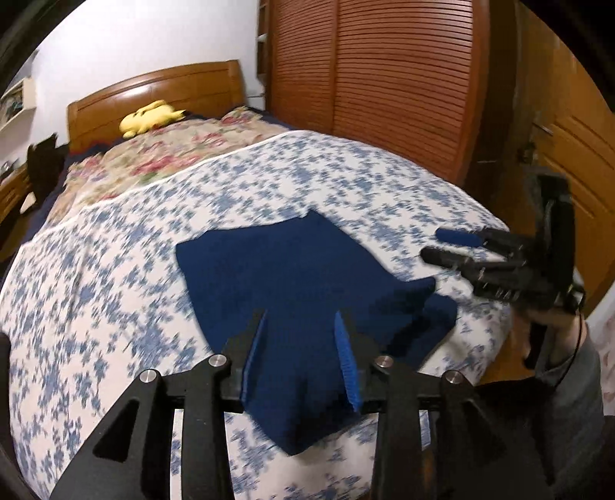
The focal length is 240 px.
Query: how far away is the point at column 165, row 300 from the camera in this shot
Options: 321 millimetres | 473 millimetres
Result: 321 millimetres
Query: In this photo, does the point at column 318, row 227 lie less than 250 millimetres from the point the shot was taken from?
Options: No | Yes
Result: No
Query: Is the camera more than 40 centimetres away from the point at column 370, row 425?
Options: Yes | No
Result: No
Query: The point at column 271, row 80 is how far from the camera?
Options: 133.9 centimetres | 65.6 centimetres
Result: 133.9 centimetres
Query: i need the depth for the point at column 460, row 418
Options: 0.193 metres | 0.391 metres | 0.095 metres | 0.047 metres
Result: 0.047 metres
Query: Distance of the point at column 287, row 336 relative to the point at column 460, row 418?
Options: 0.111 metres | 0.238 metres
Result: 0.238 metres
